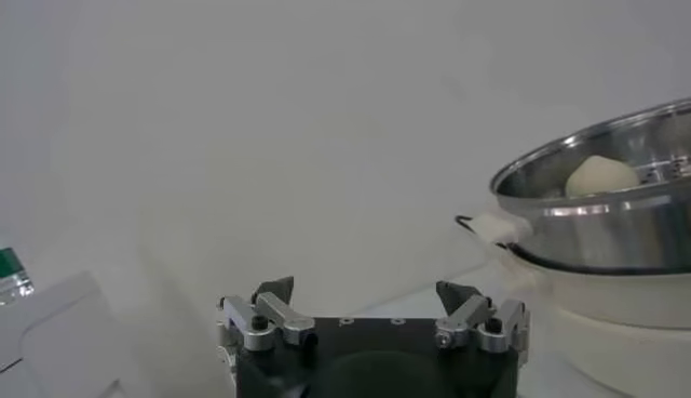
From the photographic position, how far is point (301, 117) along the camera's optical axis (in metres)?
0.67

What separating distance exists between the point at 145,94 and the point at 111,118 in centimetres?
8.1

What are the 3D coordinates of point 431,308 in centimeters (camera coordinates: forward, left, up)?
(64.5, -15.5, -18.8)

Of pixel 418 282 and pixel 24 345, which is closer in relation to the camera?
pixel 24 345

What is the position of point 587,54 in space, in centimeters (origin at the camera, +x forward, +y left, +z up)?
(63.1, -43.3, 26.8)

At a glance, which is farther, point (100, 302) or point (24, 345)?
point (100, 302)

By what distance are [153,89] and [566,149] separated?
706mm

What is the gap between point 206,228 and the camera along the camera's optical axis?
0.71 metres

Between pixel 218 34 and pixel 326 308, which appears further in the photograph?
pixel 326 308

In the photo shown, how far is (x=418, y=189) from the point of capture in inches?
26.92

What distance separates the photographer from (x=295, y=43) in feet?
2.14

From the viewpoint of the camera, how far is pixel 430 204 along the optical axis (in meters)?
0.69

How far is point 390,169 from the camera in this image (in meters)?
0.68

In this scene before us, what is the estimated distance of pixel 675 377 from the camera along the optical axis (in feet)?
0.95

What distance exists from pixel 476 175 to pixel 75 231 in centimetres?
80.2

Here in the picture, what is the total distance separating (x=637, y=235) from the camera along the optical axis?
0.27 metres

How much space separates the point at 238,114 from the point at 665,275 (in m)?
0.64

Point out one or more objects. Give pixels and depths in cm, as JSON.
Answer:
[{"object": "steamer", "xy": [615, 217], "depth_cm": 27.8}]
